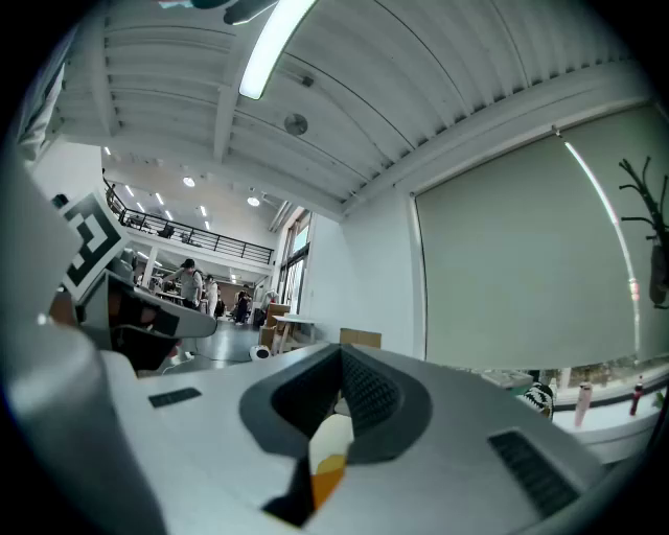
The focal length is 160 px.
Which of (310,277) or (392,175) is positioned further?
(310,277)

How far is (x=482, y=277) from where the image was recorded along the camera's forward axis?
99.9 centimetres

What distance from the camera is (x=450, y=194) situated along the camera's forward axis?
4.437 feet

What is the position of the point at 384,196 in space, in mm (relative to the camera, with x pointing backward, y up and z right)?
(-1943, 912, 626)

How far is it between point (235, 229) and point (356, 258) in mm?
7574

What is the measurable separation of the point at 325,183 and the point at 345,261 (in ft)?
4.000

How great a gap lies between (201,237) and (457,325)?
31.867 ft

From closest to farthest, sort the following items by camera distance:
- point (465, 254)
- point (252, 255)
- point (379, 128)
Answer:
point (465, 254)
point (379, 128)
point (252, 255)

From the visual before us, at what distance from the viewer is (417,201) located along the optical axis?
169.8cm

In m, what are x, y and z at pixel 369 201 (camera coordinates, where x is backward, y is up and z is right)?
(-2.188, 0.948, 0.479)

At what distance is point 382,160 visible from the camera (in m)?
1.714

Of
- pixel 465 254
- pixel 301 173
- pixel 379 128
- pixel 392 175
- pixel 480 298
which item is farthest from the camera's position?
pixel 301 173

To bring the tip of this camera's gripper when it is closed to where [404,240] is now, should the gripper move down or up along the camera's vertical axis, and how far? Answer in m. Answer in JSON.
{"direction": "up", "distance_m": 0.304}

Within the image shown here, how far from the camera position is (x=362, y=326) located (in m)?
1.733

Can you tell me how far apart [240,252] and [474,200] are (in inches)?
350.38

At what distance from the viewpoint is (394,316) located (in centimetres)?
141.3

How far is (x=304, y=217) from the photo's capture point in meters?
6.742

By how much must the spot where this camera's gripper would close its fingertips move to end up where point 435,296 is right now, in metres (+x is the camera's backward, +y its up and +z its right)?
(-1.207, -0.229, 0.921)

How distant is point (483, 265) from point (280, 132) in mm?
2375

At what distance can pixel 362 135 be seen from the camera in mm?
1422

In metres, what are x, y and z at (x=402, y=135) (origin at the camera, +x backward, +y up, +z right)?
(-1.351, 1.419, 0.718)

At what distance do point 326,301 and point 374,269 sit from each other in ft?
3.610

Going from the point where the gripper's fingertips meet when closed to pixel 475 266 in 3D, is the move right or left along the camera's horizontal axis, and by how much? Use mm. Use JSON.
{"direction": "right", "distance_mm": 1155}

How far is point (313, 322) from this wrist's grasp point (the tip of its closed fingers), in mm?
2091

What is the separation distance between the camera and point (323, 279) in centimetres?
280.1

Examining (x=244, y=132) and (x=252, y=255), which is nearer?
(x=244, y=132)
